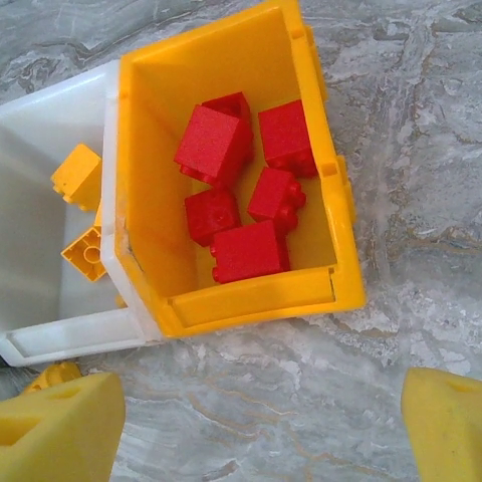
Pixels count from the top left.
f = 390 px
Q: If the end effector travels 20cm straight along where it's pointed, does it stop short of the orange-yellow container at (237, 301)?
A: no
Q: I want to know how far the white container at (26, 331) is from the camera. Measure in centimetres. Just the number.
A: 25.2
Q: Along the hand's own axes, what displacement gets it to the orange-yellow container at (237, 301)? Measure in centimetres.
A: left: 1.2; down: 5.1; forward: 11.2
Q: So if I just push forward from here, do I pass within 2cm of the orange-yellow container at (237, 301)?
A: no
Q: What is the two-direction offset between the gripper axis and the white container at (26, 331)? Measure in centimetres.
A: left: 15.1; down: 8.9
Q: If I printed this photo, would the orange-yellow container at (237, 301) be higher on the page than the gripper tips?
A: yes
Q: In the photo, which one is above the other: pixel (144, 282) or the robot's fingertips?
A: pixel (144, 282)
